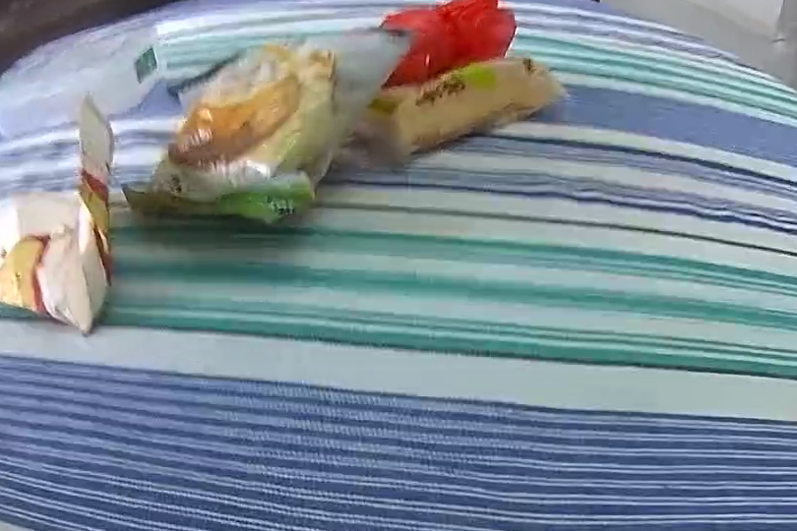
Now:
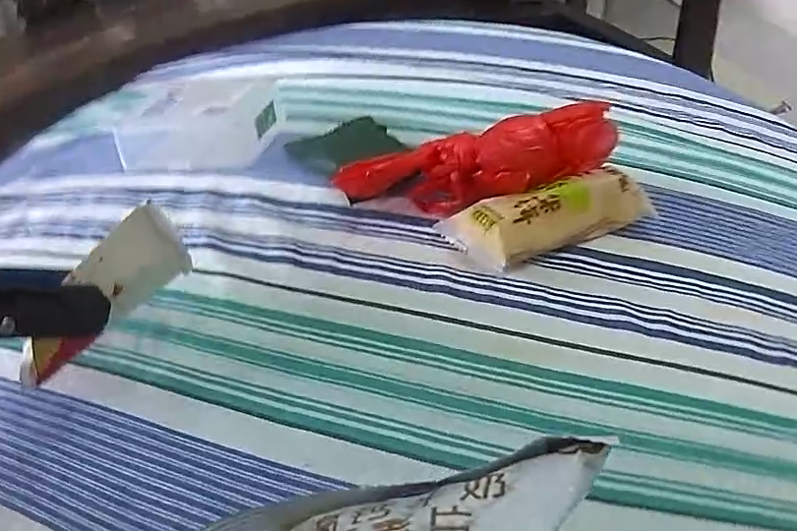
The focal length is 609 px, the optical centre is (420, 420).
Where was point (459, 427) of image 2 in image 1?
[385, 304]
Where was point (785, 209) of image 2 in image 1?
[699, 97]
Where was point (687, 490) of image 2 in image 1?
[661, 342]
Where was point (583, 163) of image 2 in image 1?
[484, 48]
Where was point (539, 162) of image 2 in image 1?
[437, 47]
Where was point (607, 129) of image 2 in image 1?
[504, 18]
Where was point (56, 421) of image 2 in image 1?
out of view
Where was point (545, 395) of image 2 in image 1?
[479, 264]
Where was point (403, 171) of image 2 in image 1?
hidden
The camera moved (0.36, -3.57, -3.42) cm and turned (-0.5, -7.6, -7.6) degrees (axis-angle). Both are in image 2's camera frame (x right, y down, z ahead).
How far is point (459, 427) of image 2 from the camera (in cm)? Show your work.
Match in image 1: (385, 304)
Lens distortion: small
Corrected for the turn = (385, 304) rotated by (0.5, 7.6, 7.6) degrees = (482, 300)
Disparity in y = 300 - 427 = -127 px
Pixels from centre = 300 - 420 = -120 px
Depth = (focal length * move down - pixels from centre * move ahead) / disparity = (609 * (-3.57) - (-120) * (-3.42)) / (-127) = (-2174.13 - 410.4) / (-127) = -2584.53 / (-127) = 20.4 cm
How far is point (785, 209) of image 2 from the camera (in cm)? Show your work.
Match in image 1: (699, 97)
Lens distortion: too large to triangulate
Estimated depth: about 27.8 cm
